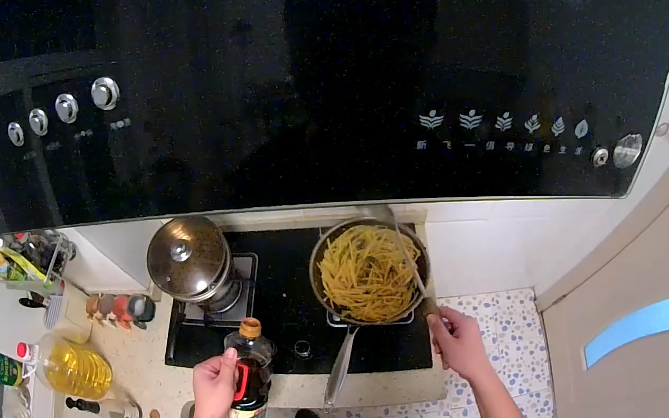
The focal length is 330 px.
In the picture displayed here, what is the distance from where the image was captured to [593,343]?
39.83 inches

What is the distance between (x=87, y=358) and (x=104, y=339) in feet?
0.571

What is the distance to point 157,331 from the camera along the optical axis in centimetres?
87.1

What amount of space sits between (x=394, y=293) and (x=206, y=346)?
22.19 inches

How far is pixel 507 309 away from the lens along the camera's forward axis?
1.598 m

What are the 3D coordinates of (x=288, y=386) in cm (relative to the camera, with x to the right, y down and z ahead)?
(-12.2, 45.9, 75.0)

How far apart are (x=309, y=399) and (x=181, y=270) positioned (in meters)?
0.472

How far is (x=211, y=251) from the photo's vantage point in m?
0.790

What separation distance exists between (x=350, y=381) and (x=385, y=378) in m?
0.093

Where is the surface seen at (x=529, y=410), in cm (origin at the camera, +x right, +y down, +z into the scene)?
(102.9, 103.8, 123.7)

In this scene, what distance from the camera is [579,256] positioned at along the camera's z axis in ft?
4.082

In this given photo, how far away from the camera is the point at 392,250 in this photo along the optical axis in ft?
2.783

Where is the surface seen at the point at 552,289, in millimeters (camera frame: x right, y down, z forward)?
(1236, 439, 1509)

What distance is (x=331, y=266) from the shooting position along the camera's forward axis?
83.4cm

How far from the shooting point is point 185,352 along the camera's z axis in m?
0.799

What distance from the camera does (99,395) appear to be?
2.256ft
